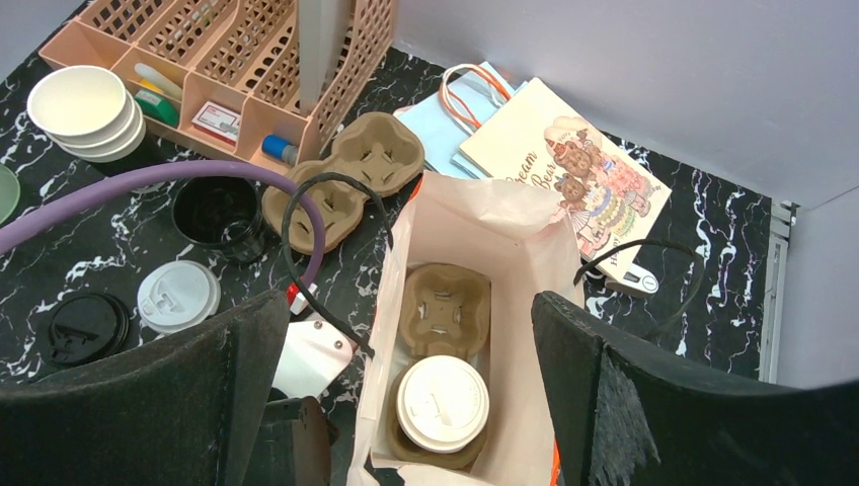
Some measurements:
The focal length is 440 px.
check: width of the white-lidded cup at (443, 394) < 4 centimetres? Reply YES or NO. NO
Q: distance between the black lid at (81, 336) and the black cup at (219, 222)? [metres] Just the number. 0.191
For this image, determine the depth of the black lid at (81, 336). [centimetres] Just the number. 48.1
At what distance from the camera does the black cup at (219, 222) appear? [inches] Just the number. 20.8
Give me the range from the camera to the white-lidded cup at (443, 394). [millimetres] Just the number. 419
